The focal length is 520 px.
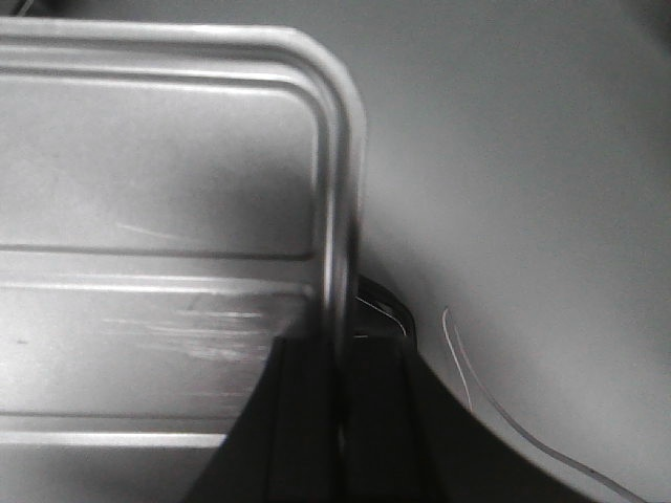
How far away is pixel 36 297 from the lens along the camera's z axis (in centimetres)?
13.1

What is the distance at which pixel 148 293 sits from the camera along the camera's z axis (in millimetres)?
131

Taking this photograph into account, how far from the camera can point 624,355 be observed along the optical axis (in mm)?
990

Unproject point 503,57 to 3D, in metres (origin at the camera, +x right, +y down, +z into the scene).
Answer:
(0.298, -0.313, 0.920)

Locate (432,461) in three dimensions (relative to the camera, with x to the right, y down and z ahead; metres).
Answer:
(0.013, 0.030, 0.069)

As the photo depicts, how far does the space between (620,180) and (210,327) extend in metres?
1.020

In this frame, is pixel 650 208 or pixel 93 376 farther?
pixel 650 208

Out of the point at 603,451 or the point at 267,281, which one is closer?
the point at 267,281

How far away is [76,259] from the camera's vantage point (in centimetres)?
12.7

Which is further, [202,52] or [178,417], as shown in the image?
[178,417]

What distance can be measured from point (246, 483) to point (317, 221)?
0.064m

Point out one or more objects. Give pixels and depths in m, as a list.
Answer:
- silver tray [158, 210]: 0.122 m

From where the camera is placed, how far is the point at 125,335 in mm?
135

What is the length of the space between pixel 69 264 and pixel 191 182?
0.038 m

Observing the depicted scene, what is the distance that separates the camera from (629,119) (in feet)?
3.235

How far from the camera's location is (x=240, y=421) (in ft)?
0.268

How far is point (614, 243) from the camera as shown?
96.2 centimetres

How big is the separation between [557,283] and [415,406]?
95.4 centimetres
